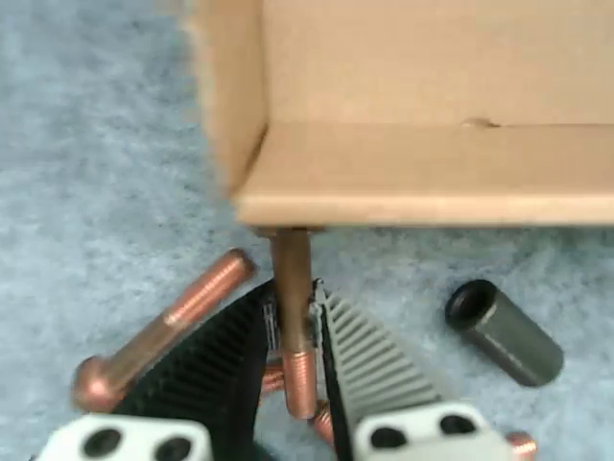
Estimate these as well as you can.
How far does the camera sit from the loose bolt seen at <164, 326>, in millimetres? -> 134
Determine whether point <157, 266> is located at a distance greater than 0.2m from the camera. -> no
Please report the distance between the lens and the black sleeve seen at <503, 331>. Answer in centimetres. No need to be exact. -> 12
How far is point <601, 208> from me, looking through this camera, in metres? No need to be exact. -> 0.07
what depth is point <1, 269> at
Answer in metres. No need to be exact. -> 0.14
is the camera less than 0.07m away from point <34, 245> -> no
